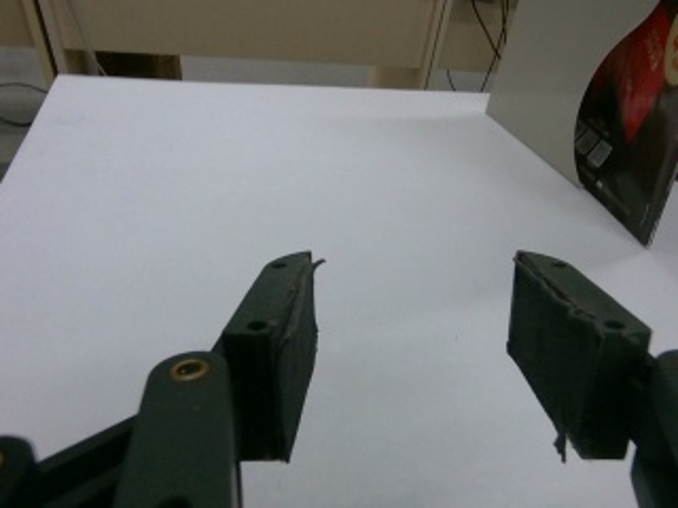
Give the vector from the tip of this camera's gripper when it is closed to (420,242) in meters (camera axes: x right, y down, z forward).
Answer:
(0.027, -0.014, 0.142)

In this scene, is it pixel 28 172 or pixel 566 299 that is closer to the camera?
pixel 566 299

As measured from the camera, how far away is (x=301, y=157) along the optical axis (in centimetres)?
31.5

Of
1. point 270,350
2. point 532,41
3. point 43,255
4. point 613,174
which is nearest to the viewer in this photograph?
point 270,350

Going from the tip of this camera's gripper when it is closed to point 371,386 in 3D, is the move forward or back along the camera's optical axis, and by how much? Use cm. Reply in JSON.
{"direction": "forward", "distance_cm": 6.5}

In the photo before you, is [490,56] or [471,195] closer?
[471,195]

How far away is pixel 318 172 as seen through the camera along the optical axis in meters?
0.301

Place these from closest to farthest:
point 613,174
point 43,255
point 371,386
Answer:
point 371,386
point 43,255
point 613,174

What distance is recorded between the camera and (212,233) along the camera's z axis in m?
0.239

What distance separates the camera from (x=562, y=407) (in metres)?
0.078

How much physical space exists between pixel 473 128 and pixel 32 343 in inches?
13.66

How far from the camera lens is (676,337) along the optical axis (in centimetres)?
21.5

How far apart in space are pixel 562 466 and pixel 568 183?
23.7cm

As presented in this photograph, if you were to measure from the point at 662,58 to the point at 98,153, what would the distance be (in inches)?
13.25

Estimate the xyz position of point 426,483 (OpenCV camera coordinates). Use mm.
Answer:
(29, 76, 150)

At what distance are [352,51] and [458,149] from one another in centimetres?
134.0

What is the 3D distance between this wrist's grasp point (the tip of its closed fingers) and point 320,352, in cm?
8.7

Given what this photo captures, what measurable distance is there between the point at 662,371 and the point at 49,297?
21.1 cm

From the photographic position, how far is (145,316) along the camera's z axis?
0.193 m

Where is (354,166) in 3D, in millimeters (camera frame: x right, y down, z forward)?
(11, -60, 314)

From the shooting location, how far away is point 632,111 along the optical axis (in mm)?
272

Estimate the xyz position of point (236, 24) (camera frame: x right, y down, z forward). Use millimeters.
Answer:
(-308, -696, 1414)

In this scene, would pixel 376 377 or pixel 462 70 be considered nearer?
pixel 376 377

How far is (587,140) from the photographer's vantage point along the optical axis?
1.020 ft

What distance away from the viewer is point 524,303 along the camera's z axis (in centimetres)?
9.5

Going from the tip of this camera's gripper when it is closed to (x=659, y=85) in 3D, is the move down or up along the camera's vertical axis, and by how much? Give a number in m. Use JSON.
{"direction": "up", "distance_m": 0.106}
